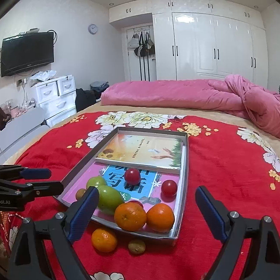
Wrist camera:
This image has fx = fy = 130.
Report the depth value at the surface at <76, 169>. (in millimetres) Digits only.

261

Looking at this photo, what's the depth of the red blanket at pixel <225, 172>, in millimetres? Digits only.

237

Does the surface at <141, 87> fall at a range of less than 2000 mm from the camera?

yes

